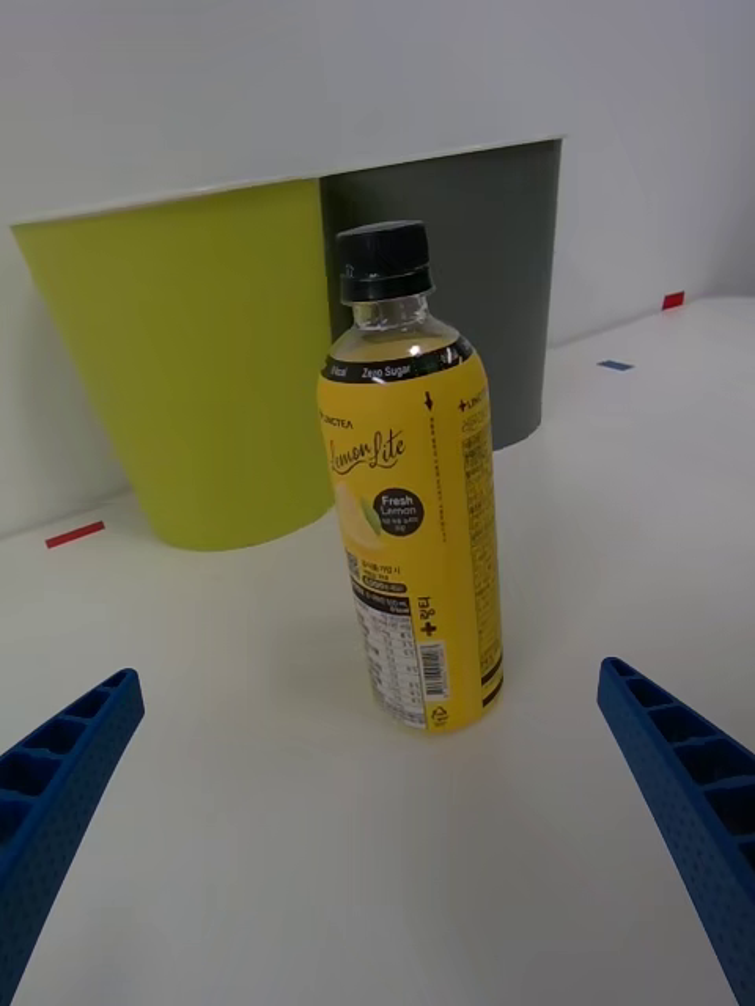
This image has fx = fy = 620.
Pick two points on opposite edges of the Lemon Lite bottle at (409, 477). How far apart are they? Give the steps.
Real size ≈ 5.8 cm
Edges: (334, 485), (491, 469)
Apparent size = √((491 − 334)² + (485 − 469)²) = 158 px
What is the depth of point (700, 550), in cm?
36.6
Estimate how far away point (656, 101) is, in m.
0.704
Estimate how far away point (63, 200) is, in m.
0.458
